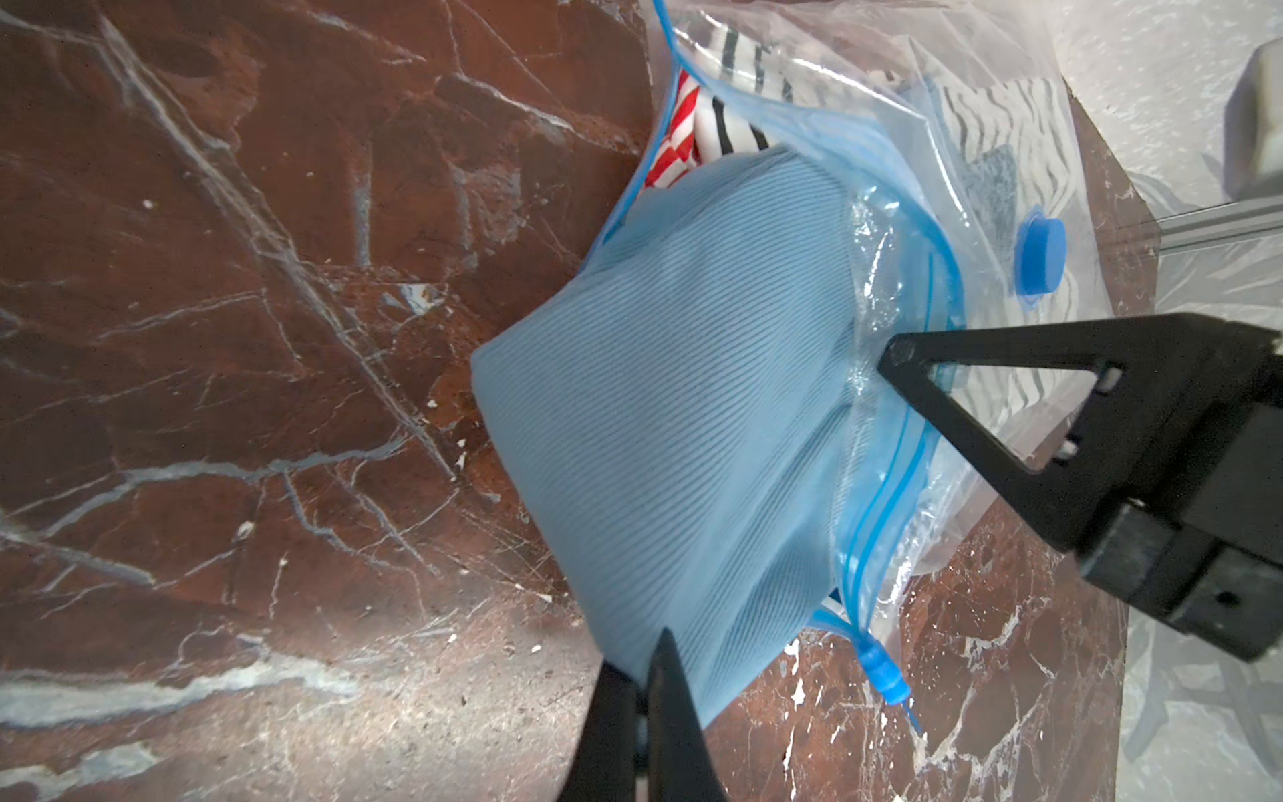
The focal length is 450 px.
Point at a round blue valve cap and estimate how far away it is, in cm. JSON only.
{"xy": [1040, 254], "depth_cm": 24.4}
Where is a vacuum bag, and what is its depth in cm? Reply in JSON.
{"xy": [1007, 140], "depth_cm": 29.1}
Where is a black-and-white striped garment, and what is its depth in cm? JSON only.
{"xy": [722, 124], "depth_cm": 16.6}
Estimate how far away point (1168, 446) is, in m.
0.118
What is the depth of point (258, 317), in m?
0.128
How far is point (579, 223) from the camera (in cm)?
17.6
